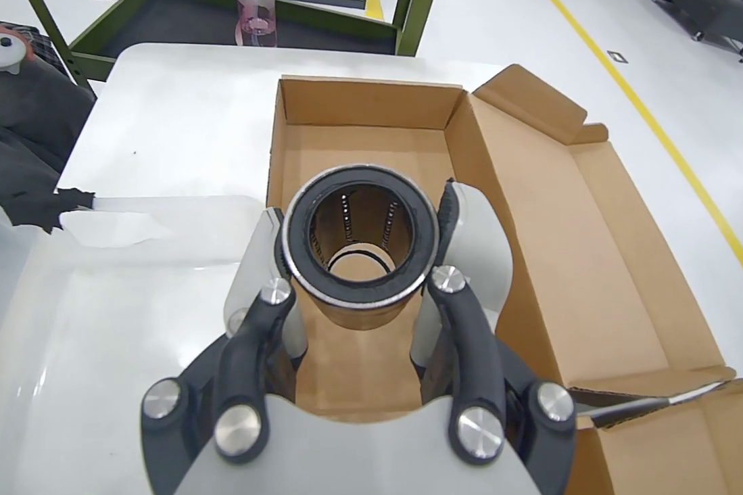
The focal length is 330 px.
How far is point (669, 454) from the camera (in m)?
0.234
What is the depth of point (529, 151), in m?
0.380
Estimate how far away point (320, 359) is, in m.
0.272
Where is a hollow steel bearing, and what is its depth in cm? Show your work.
Location: (360, 291)
Opposite edges: (304, 184), (414, 294)
Size in pixels = sqrt((414 - 304)^2 + (294 - 184)^2) = 156 px
Real size ≈ 5.2 cm
Distance = focal length * real size / size in pixels = 330 * 5.2 / 156 = 11.0 cm
